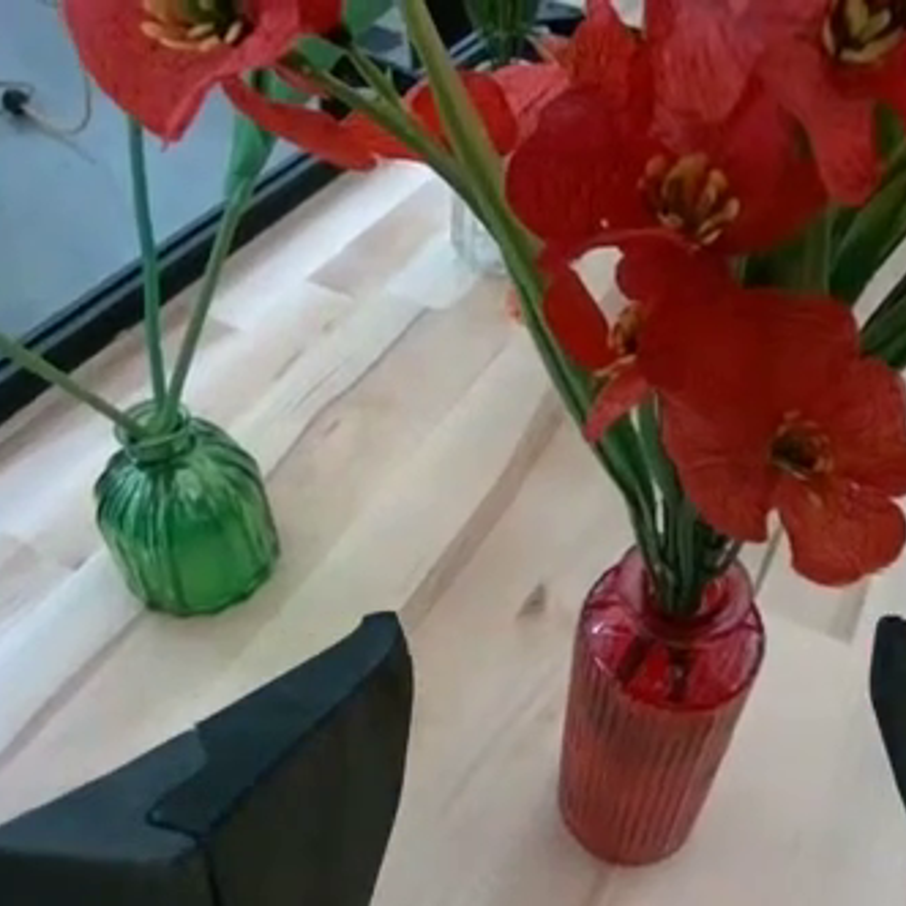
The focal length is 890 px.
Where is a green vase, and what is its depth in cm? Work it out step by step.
Pixel: (186, 522)
Opposite edges: (148, 409), (215, 611)
Apparent span = sqrt((215 - 148)**2 + (611 - 409)**2) = 213 px
True span ~ 8.5 cm
Distance from the camera = focal length * true span / apparent span = 890 * 8.5 / 213 = 35.5 cm
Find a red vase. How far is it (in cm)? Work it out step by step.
Pixel: (664, 669)
Opposite edges: (569, 697), (734, 723)
Apparent span = sqrt((734 - 569)**2 + (723 - 697)**2) = 167 px
True span ~ 4.7 cm
Distance from the camera = focal length * true span / apparent span = 890 * 4.7 / 167 = 25.0 cm
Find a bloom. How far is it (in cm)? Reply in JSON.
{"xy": [787, 435], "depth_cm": 11.0}
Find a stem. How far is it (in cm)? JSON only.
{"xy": [156, 356], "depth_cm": 32.2}
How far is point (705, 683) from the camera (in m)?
0.232
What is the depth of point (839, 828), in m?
0.320
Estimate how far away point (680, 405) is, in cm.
10.8
